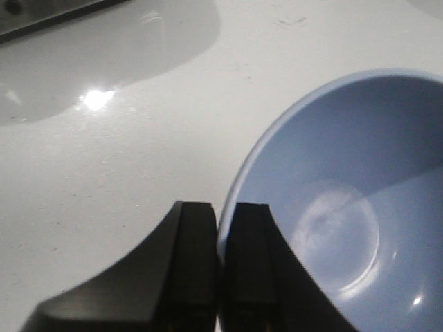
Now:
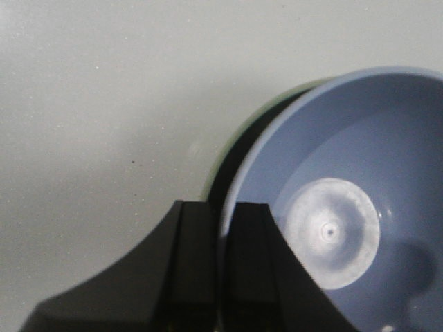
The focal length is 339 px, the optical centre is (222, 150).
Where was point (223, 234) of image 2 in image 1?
moved
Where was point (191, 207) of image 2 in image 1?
on the gripper
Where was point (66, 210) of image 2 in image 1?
hidden
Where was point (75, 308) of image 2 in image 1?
on the gripper
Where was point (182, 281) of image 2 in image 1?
on the gripper
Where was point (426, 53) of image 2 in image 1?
out of view
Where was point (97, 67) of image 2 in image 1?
hidden
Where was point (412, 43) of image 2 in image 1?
out of view
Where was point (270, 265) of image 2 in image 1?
on the gripper
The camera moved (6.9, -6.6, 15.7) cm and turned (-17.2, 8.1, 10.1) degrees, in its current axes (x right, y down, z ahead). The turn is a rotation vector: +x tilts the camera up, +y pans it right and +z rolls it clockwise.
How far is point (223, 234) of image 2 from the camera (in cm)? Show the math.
In image 1: it moved, so can't triangulate
Estimated depth ≈ 10.2 cm
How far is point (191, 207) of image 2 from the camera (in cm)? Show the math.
In image 1: it moves with the camera, so can't triangulate
Estimated depth ≈ 11.1 cm
